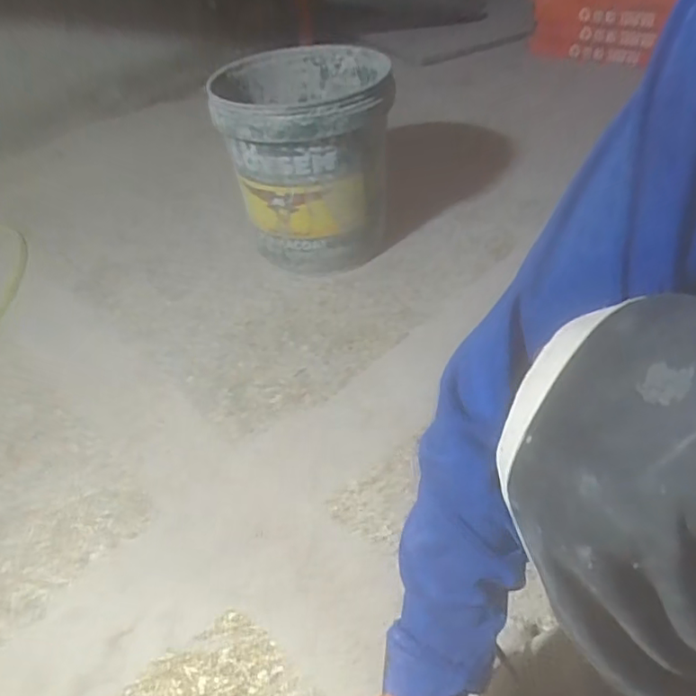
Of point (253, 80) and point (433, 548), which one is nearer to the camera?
point (433, 548)

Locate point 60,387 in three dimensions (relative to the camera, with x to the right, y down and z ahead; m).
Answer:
(-0.451, 0.061, 0.898)

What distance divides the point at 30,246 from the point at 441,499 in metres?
1.110

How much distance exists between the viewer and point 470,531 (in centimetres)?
35.1

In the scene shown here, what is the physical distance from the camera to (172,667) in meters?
0.578

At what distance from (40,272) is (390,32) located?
127.0 centimetres

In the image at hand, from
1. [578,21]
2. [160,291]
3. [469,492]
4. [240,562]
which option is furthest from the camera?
[578,21]

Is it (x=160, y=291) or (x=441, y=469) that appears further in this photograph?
(x=160, y=291)

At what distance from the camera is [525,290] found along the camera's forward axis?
321 millimetres

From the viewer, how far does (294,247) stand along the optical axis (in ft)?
3.367

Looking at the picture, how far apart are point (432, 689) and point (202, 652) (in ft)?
1.097

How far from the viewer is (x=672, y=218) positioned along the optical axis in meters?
0.240

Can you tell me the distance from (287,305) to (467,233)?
17.16 inches

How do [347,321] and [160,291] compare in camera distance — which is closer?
[347,321]

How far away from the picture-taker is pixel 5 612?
0.637 metres

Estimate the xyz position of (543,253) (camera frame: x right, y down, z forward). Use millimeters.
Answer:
(106, -51, 309)

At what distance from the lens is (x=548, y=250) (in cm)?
30.6

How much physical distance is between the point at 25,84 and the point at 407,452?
4.405 ft

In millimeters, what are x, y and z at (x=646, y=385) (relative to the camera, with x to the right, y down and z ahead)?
(106, 13, 202)

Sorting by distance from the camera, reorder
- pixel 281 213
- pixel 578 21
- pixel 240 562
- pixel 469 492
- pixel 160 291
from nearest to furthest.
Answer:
pixel 469 492
pixel 240 562
pixel 281 213
pixel 160 291
pixel 578 21

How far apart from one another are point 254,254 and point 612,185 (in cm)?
93.5

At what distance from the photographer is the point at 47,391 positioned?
891 millimetres

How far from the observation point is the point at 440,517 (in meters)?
0.365
